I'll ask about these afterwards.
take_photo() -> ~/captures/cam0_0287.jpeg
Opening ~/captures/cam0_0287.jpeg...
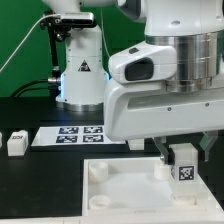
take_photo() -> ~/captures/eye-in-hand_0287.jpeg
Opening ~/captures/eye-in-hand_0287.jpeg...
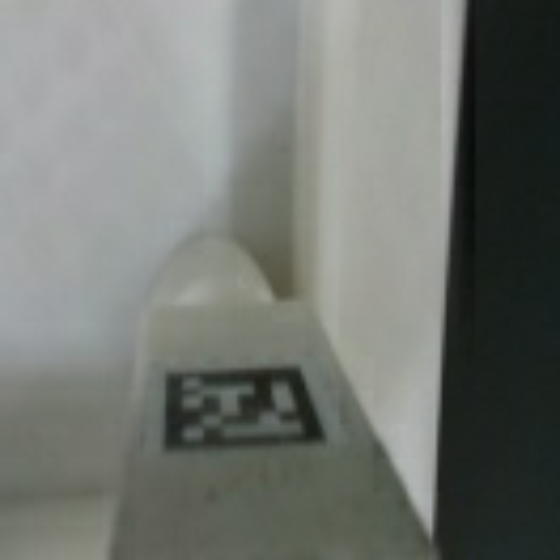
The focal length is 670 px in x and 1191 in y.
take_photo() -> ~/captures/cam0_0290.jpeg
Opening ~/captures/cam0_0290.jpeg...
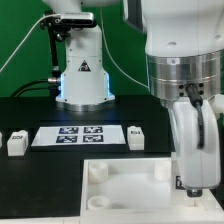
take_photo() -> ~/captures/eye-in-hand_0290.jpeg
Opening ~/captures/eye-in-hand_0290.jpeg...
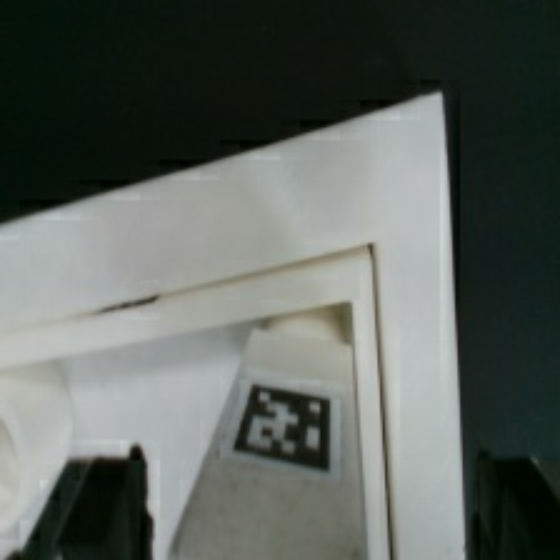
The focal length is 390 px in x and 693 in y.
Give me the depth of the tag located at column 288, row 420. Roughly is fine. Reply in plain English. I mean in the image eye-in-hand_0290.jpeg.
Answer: The tag located at column 288, row 420 sits 9cm from the camera.
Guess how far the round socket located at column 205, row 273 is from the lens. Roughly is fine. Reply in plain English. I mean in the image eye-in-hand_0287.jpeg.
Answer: The picture puts the round socket located at column 205, row 273 at a depth of 15cm.
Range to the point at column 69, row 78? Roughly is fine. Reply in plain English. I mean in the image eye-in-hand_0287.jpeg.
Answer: Along the camera's viewing axis, the point at column 69, row 78 is 15cm out.
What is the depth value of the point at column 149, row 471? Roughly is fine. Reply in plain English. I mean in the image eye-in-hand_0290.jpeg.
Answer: The estimated depth of the point at column 149, row 471 from the camera is 17cm.
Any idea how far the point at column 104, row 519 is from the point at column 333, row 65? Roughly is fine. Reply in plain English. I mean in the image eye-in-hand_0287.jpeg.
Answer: Going straight from the point at column 104, row 519 to the point at column 333, row 65 covers 8cm.
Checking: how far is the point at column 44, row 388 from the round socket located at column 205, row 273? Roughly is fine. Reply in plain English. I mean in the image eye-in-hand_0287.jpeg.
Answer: The distance of the point at column 44, row 388 from the round socket located at column 205, row 273 is about 4cm.
